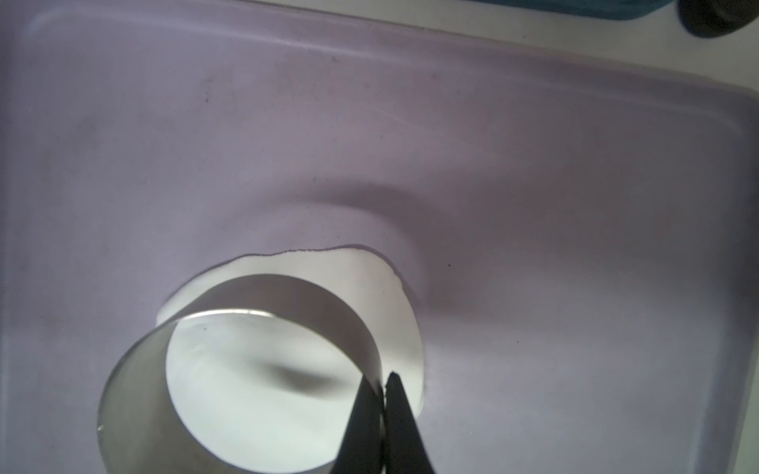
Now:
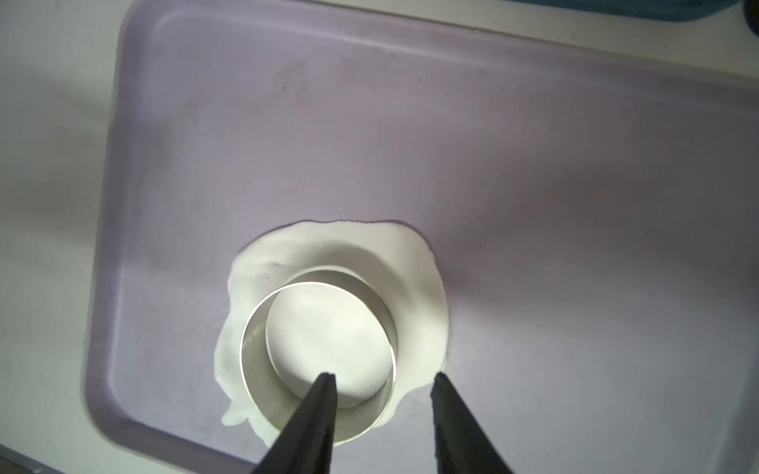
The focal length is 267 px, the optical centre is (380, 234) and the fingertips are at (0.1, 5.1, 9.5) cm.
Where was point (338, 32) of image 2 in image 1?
[268, 34]
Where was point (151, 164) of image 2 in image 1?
[36, 202]
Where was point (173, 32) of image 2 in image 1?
[52, 36]
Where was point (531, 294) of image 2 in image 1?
[505, 310]
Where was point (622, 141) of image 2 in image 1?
[582, 143]
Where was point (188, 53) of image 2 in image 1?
[76, 62]
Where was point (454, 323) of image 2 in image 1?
[428, 352]
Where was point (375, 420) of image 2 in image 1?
out of view
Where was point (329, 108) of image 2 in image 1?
[265, 122]
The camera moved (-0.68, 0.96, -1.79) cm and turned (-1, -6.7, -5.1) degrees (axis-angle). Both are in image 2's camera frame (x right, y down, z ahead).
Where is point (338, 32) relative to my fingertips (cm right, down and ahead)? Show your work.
Same point in image 1: (268, 34)
Lens distortion: small, but non-square pixels can throw off triangulation
Estimated depth: about 14.7 cm
Right of the camera: about -2.4 cm
Down from the camera: about -10.4 cm
From the fingertips = (right, down, depth) - fingertips = (-2.4, -10.4, 14.7) - (0.1, 5.1, 9.5) = (-2.5, -15.5, 5.2) cm
Between the fingers? no
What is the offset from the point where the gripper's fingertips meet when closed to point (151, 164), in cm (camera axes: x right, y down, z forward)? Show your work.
Same point in image 1: (36, 202)
Lens distortion: small
With the camera's turn undone = (36, 202) rotated by (1, 6.7, 5.1) degrees = (111, 176)
Disparity in x = 111 - 151 = -40 px
Pixels from centre = 111 - 380 = -269 px
Depth = (focal length * move right - pixels from centre * move ahead) / disparity = (267 * (-0.68) - (-269) * (-1.79)) / (-40) = (-181.56 - 481.51) / (-40) = -663.07 / (-40) = 16.6 cm
Right of the camera: about -14.3 cm
Down from the camera: about -4.1 cm
From the fingertips = (right, down, depth) - fingertips = (-14.3, -4.1, 16.6) - (0.1, 5.1, 9.5) = (-14.4, -9.2, 7.1) cm
Between the fingers? no
